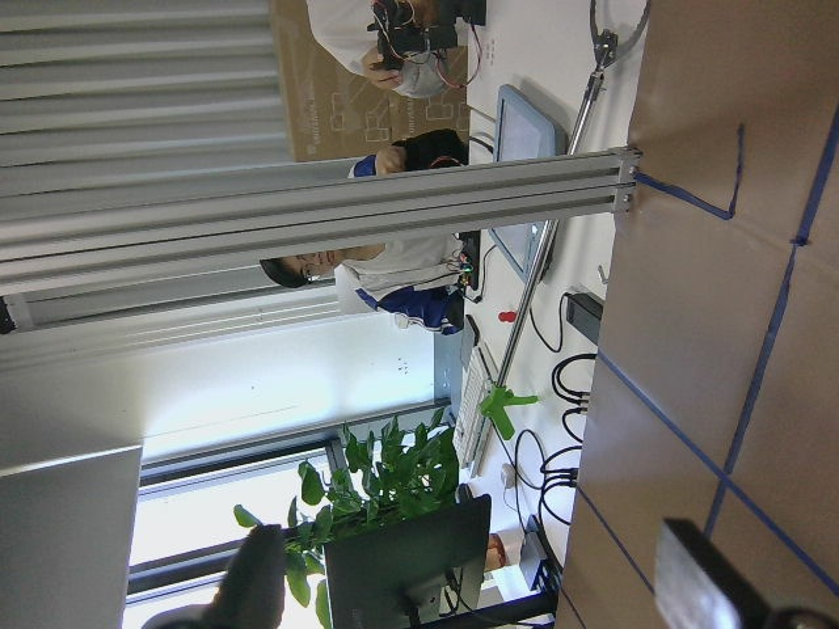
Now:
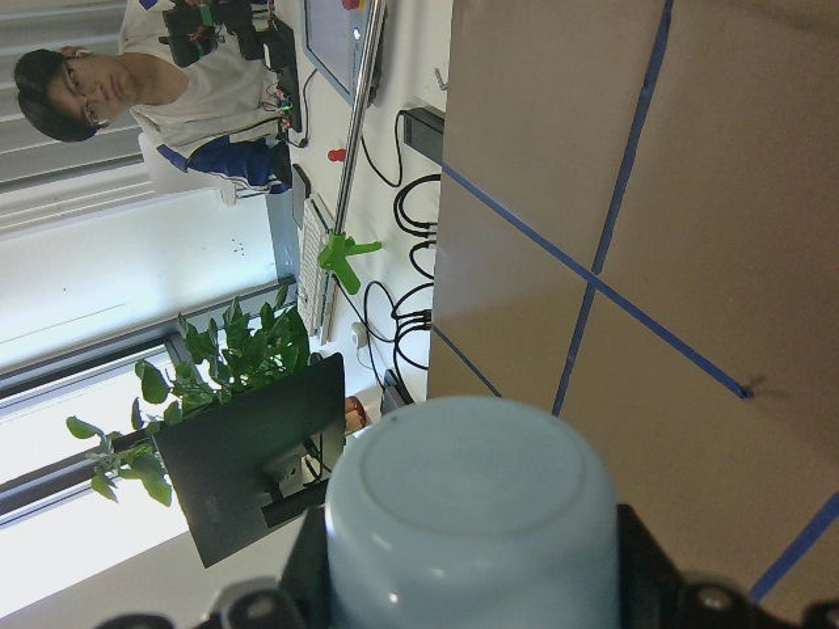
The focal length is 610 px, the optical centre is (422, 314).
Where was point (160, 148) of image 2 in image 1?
[358, 291]
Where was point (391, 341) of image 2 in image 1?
[537, 488]
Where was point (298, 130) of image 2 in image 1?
[474, 288]
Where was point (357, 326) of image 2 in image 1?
[506, 468]
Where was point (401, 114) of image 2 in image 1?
[566, 296]
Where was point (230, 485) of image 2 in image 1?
[376, 602]
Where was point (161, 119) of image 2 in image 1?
[362, 271]
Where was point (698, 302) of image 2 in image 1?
[817, 519]
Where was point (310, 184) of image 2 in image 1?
[479, 333]
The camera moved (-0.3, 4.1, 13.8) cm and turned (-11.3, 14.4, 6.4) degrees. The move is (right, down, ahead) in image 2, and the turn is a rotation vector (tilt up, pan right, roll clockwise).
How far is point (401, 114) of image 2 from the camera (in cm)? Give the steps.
Match in image 1: (566, 296)
Lens distortion: small
Corrected for the turn = (566, 296) rotated by (11.3, -14.4, -6.4) degrees = (402, 167)
Shift in y = 167 - 114 = 53 px
Pixels from centre = 167 - 314 = -147 px
Depth = (focal length * move down - pixels from centre * move ahead) / shift = (610 * 4.1 - (-147) * 13.8) / 53 = (2501 - (-2028.6)) / 53 = 4529.6 / 53 = 85.5 cm
